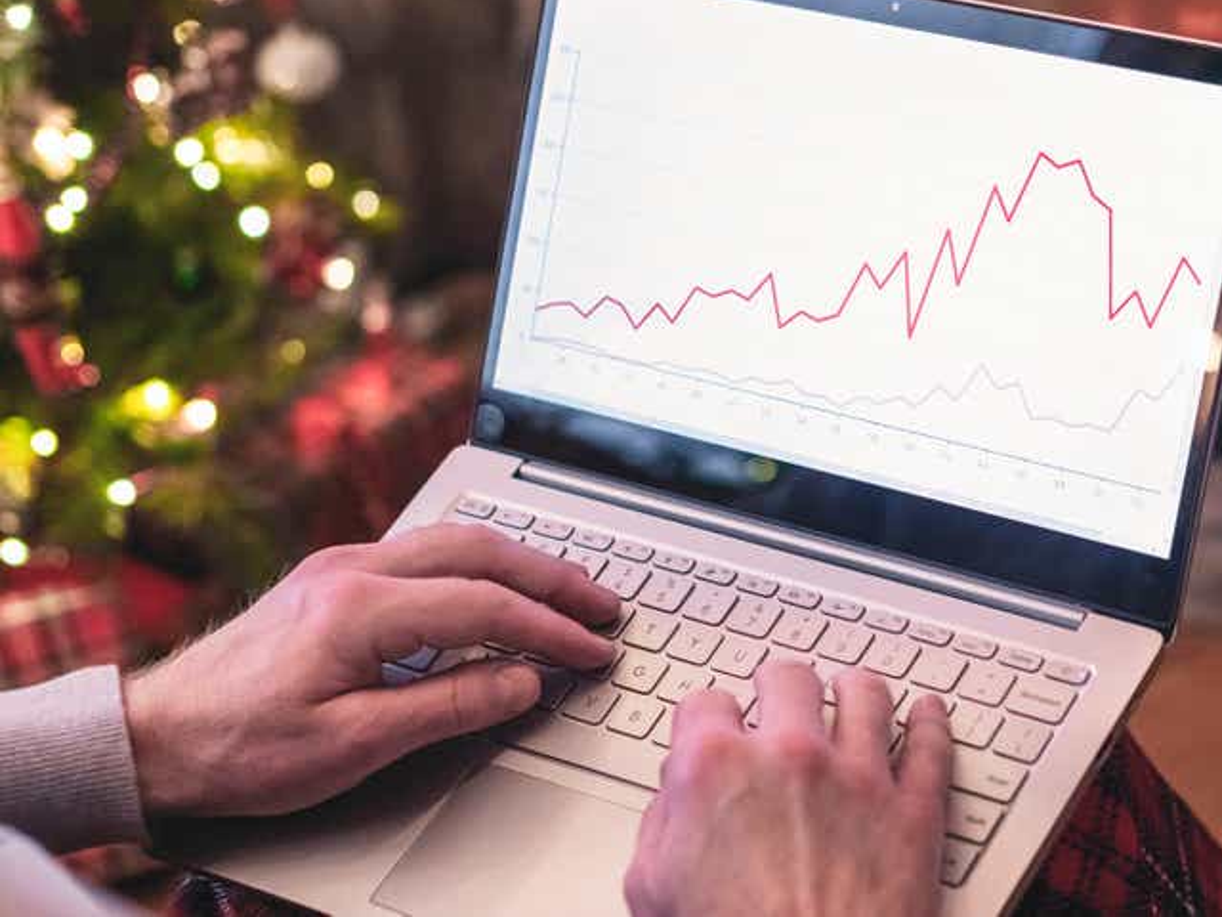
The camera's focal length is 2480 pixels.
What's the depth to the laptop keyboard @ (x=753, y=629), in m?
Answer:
0.982m.
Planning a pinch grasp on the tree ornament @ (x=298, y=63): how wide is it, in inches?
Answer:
2.3in.
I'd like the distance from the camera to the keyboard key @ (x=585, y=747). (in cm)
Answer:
94.8cm.
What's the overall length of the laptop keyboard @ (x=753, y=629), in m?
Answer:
0.262m.
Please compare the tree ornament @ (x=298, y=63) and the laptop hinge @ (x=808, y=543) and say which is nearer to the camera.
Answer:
The laptop hinge.
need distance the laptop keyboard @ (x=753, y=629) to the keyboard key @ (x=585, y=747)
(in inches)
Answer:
3.3in.
